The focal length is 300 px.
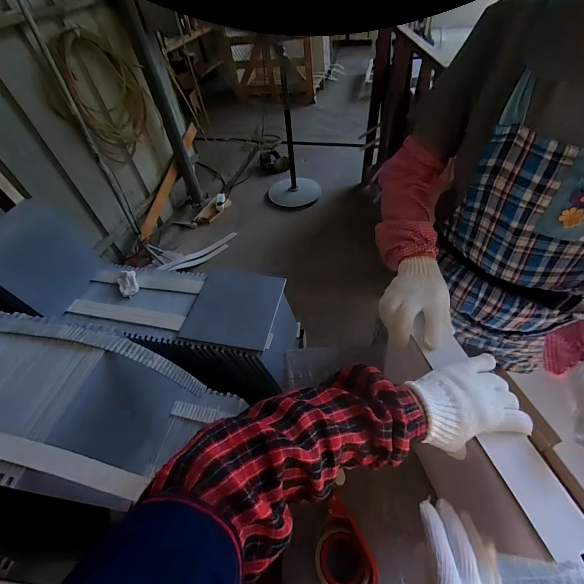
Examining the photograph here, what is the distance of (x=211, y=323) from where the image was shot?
1042mm

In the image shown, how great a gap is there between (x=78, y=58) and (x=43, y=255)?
94.7 centimetres

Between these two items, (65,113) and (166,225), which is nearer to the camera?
(65,113)

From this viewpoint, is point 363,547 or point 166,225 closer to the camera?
point 363,547

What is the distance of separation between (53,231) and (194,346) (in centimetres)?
77.0

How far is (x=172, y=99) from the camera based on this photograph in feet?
6.173

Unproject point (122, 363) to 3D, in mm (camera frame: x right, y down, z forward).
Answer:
(-382, 162, 681)

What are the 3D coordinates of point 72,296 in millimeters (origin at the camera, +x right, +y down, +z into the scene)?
(-850, 16, 1168)

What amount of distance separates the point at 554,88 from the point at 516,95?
4.0 centimetres

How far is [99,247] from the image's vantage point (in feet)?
5.451

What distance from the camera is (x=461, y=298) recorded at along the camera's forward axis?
23.80 inches

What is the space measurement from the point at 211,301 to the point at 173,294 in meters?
0.181

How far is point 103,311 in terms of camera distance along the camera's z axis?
3.786 ft

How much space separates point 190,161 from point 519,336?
2.138 meters

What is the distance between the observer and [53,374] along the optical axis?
63.0cm

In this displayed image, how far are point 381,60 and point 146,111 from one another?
4.489 feet

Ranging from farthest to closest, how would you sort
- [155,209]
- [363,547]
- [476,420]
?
[155,209] → [363,547] → [476,420]

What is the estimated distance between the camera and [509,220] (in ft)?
1.467

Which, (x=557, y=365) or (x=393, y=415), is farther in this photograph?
(x=557, y=365)

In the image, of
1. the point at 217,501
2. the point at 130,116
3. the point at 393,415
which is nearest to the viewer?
the point at 217,501

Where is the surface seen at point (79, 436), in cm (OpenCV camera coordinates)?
(-42.7, 29.0, 60.3)

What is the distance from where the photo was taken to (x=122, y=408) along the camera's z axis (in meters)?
0.675

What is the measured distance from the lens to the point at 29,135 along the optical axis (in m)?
1.238
